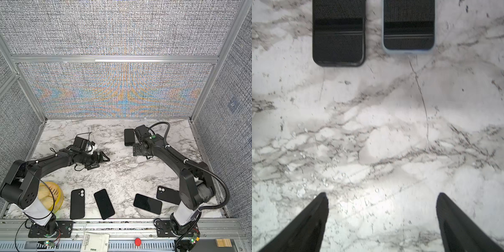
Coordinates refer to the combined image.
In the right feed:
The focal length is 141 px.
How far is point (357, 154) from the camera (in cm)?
20.8
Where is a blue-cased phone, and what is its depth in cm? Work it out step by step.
Pixel: (409, 26)
Edges: (383, 25), (434, 25)
Size in pixels = 434 - 383 = 51 px
Physical size ≈ 7.0 cm
Depth = focal length × physical size / size in pixels = 141 × 7.0 / 51 = 19.4 cm
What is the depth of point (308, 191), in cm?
21.0
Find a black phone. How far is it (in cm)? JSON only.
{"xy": [339, 32], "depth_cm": 19.4}
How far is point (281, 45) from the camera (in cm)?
20.6
